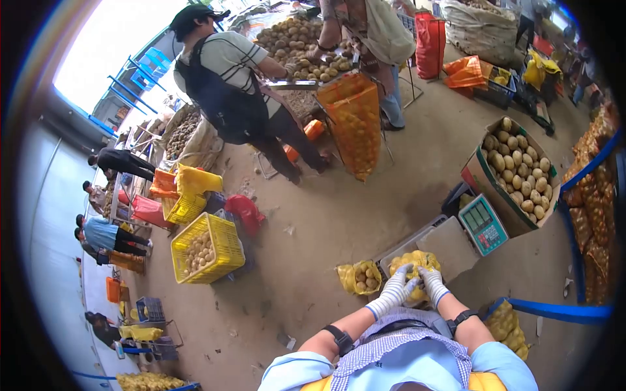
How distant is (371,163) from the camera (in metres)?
1.312

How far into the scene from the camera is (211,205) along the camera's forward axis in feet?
4.956

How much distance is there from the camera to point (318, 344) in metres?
0.330

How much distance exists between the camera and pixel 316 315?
1.229m

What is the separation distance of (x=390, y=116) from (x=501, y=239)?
3.609ft

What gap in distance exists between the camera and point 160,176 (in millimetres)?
1425

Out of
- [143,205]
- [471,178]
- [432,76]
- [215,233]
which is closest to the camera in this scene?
[471,178]

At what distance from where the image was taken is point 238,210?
1543 mm

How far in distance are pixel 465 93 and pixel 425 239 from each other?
1.565m

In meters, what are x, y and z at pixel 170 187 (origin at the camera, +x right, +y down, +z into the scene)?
(-1.496, -0.124, 1.528)

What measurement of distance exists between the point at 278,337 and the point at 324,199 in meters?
1.134

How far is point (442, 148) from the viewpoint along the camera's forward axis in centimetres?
131.0

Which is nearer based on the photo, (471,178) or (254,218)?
(471,178)

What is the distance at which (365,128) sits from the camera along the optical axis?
3.445 ft

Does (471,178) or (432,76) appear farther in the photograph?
(432,76)

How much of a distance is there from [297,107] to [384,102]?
3.108 feet

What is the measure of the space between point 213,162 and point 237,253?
1327 mm

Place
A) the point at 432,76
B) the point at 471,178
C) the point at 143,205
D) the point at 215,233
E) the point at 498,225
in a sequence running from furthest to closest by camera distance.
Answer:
the point at 143,205, the point at 432,76, the point at 215,233, the point at 471,178, the point at 498,225

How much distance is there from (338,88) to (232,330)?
6.580 ft

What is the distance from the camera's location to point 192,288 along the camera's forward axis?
5.355 ft

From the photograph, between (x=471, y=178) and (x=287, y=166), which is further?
(x=287, y=166)

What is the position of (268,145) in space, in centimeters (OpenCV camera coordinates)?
(-33.9, -33.0, 115.0)

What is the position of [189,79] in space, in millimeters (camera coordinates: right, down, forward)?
(-601, -538, 618)
